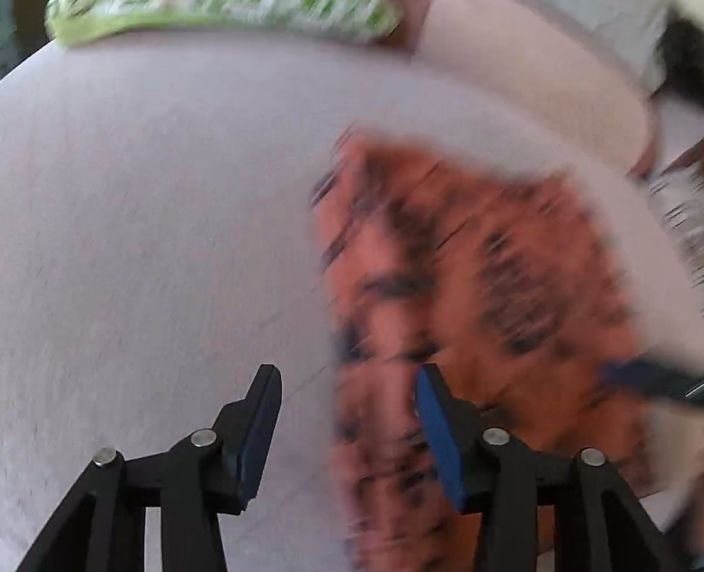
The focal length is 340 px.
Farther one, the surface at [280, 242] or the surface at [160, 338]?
The surface at [280, 242] lies farther out.
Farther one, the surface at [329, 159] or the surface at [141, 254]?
The surface at [329, 159] lies farther out.
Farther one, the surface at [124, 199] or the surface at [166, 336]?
The surface at [124, 199] lies farther out.
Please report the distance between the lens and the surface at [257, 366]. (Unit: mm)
Maybe 167 millimeters.
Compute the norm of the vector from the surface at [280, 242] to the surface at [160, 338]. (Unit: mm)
Just about 94 millimeters.
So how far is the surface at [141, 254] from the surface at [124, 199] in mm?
52 millimeters or so.
